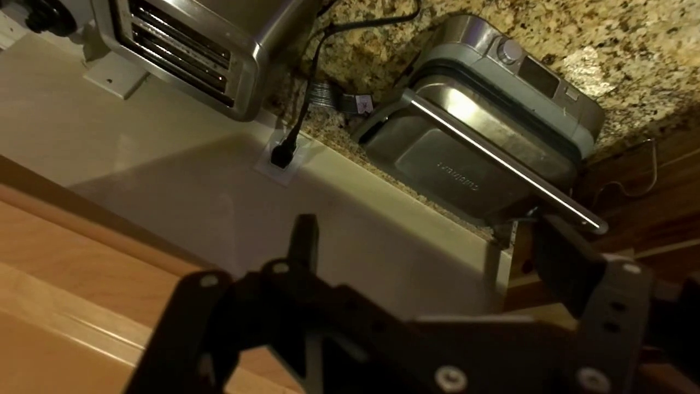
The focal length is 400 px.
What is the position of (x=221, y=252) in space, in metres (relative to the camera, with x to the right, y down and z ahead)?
(-0.203, 0.085, 0.621)

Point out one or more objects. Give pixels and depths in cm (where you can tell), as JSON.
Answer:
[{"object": "grill", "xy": [470, 158]}, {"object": "toaster", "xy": [181, 54], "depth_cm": 58.2}, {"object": "speckled counter", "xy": [645, 44], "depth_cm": 52.4}, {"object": "plug", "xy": [283, 155], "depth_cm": 69.9}]

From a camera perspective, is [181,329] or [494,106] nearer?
[181,329]

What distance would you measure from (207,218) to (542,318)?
54.9 cm

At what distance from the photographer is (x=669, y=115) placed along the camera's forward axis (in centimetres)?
59.0

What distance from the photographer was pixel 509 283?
2.417 feet

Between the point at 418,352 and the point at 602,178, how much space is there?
727 millimetres

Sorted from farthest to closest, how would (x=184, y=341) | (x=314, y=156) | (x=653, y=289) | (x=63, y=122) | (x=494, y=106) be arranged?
(x=314, y=156), (x=63, y=122), (x=494, y=106), (x=653, y=289), (x=184, y=341)

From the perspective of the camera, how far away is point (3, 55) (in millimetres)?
607

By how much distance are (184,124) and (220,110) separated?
0.290 ft

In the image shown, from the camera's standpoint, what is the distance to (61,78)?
0.63 metres

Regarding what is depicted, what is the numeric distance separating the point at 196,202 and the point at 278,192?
0.13 m

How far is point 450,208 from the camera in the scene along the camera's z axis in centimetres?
71.6

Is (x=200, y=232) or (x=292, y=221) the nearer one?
(x=200, y=232)

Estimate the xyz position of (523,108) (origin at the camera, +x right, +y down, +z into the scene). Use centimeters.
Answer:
(24.2, -12.7, 56.9)

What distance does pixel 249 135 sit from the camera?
2.358 feet

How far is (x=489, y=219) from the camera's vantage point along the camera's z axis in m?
0.70

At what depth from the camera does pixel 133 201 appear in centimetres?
59.9
